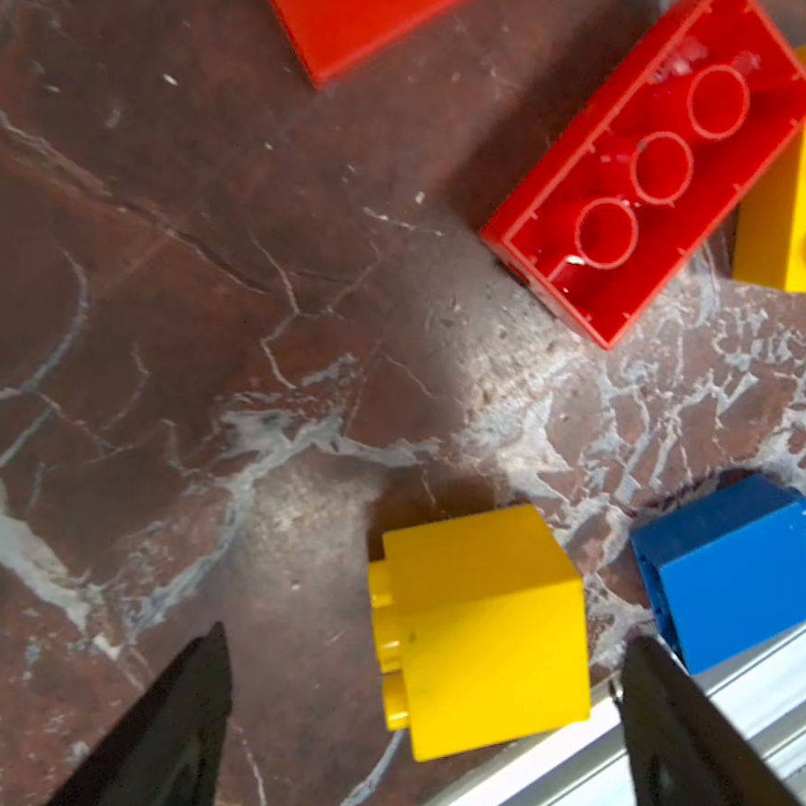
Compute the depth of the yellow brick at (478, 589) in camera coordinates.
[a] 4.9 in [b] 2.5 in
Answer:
a
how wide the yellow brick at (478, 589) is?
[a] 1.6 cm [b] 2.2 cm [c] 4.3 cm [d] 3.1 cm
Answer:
c
